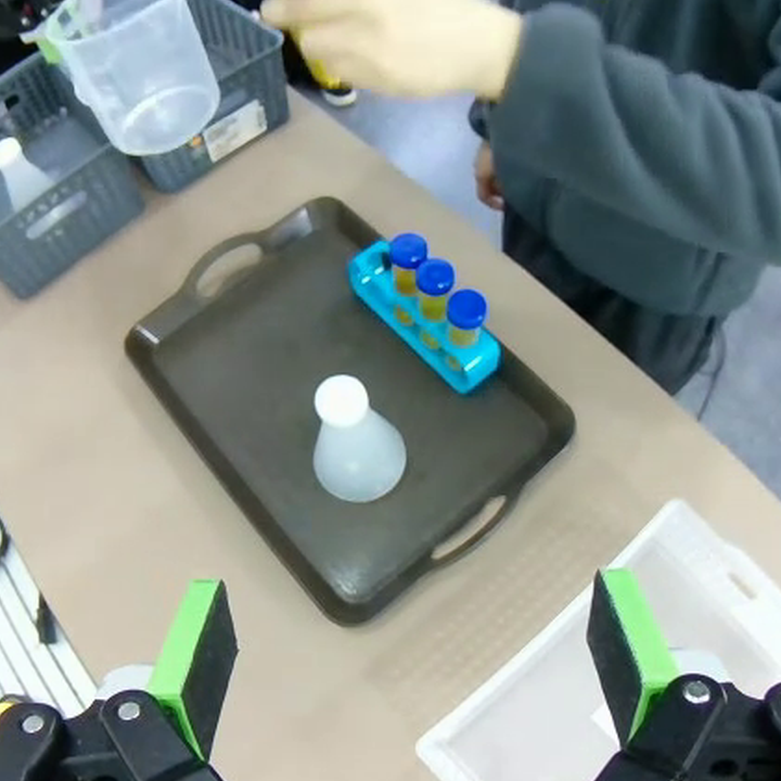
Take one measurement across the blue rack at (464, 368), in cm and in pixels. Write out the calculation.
Actual size ≈ 17.6 cm
Opposite edges: (359, 254), (488, 377)
Size in pixels = √((488 - 359)² + (377 - 254)²) = 178 px
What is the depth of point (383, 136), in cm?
203.9
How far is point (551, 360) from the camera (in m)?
0.656
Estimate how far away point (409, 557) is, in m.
0.580
